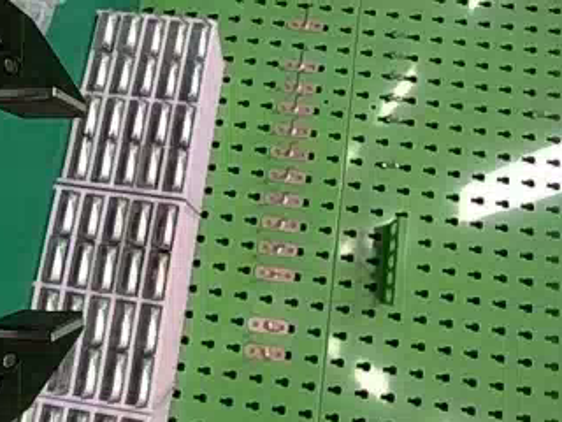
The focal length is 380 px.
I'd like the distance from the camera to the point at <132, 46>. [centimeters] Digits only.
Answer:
65.4
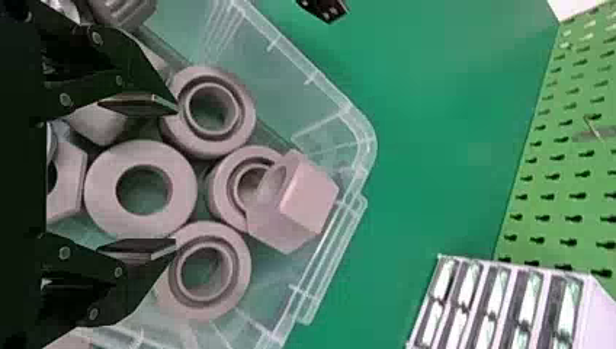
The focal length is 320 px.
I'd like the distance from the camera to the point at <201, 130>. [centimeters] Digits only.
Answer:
32.8
